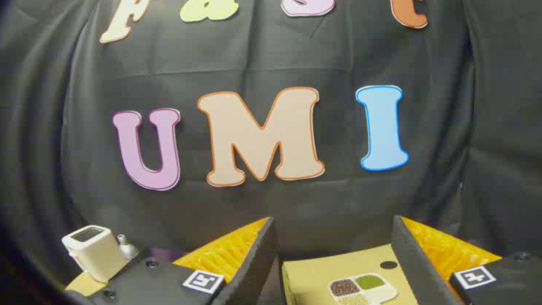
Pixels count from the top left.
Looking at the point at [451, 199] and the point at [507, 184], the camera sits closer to the point at [507, 184].
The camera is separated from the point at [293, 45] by 27in.
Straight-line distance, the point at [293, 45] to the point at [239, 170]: 18in.
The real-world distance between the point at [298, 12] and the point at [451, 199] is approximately 40in.
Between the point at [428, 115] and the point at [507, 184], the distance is 17in.
